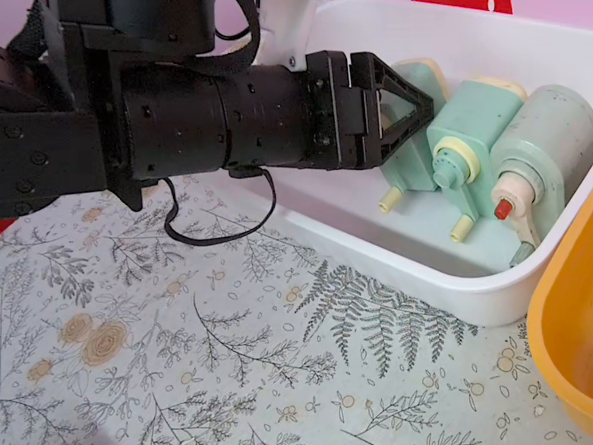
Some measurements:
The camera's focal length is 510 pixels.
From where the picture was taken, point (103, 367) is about 462mm away.
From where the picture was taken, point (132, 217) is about 585mm away.
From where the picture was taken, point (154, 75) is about 313mm away.
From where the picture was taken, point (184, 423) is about 390mm away.
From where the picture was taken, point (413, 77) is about 398mm away.
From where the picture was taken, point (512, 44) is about 429mm away.
